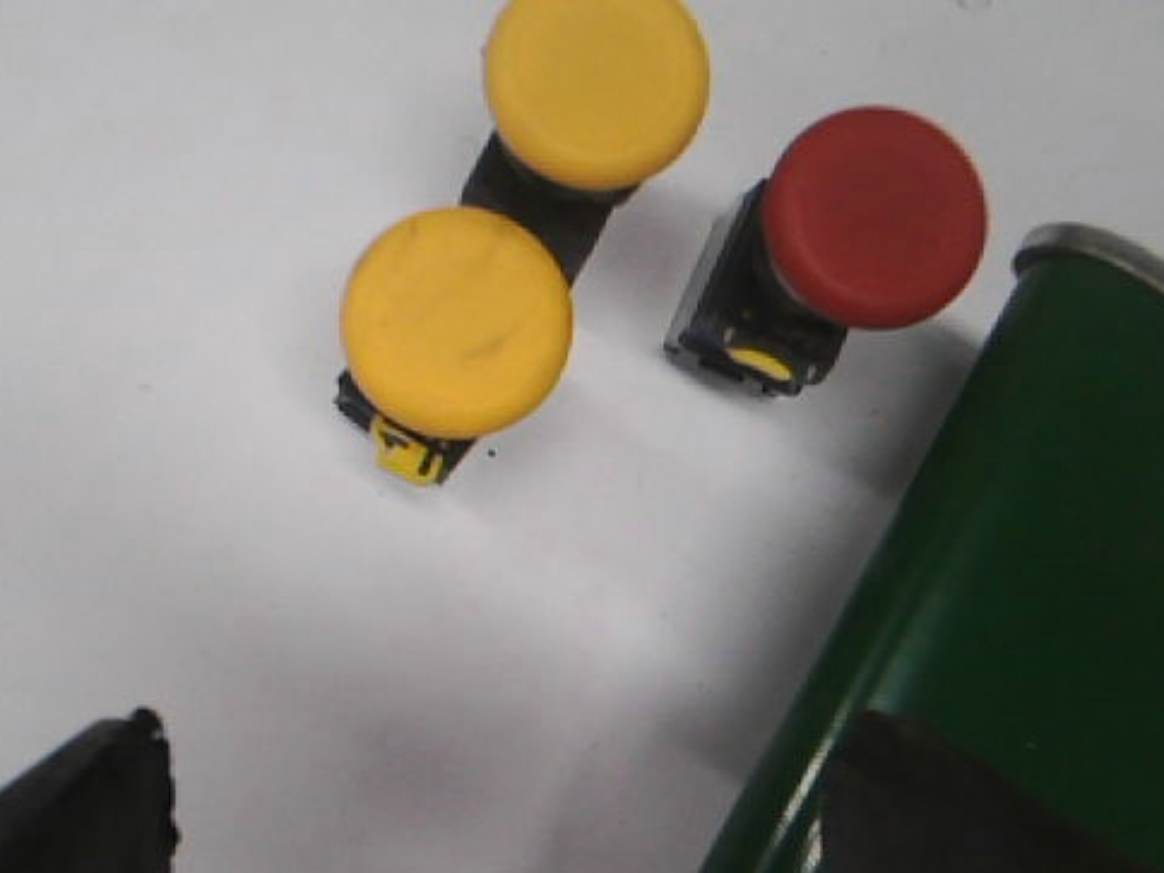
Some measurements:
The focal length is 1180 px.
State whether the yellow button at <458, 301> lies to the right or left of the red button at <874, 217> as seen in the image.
Left
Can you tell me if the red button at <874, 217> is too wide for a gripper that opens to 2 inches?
Nope
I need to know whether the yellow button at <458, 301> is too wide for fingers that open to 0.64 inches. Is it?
Yep
